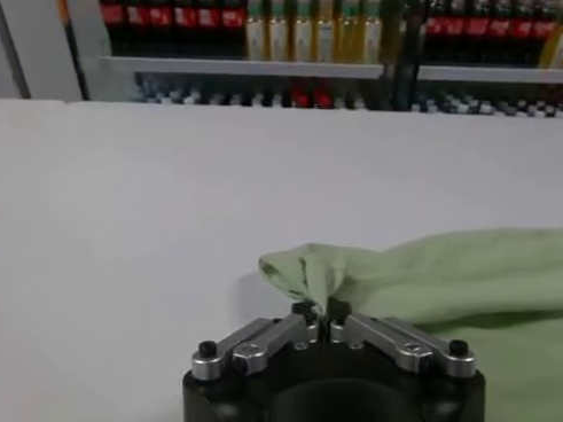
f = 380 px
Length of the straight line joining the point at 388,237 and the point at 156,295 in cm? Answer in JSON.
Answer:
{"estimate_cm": 18.6}
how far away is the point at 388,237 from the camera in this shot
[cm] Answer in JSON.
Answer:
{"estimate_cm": 31.2}
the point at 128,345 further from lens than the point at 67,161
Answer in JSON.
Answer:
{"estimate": false}
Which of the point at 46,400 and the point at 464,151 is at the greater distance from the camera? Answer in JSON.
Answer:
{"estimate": "point at 464,151"}
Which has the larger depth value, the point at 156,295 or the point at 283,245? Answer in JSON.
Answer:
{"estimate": "point at 283,245"}
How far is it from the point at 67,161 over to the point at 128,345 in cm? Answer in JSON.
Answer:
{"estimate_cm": 27.0}
